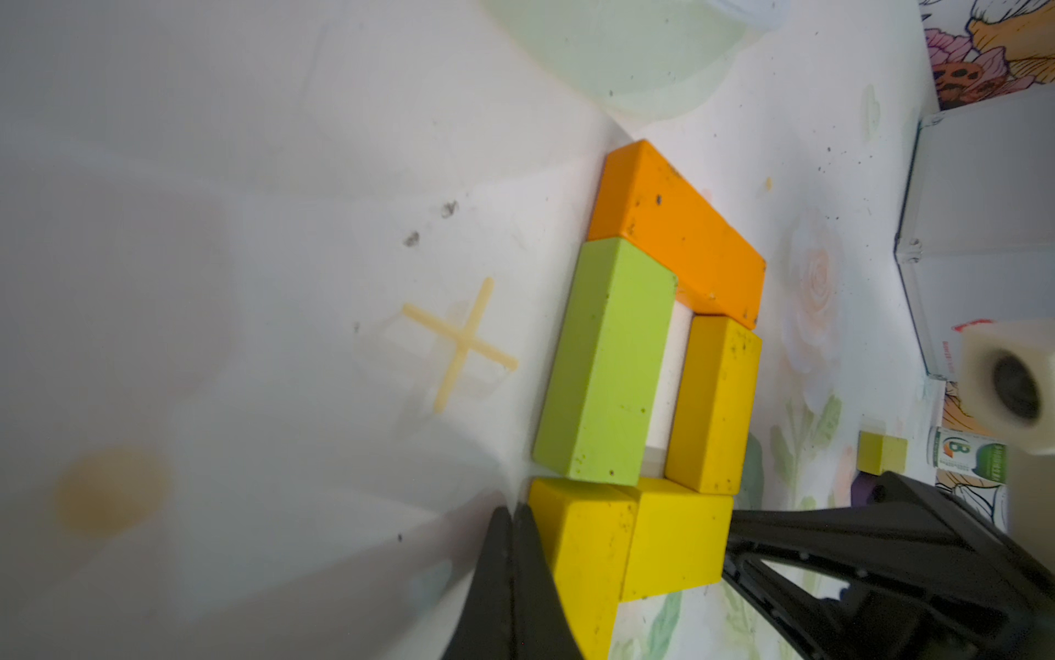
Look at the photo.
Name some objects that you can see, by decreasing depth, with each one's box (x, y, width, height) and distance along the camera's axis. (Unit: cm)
orange wooden block: [587, 140, 179, 189], 10.4 cm
green wooden block: [533, 238, 143, 248], 9.5 cm

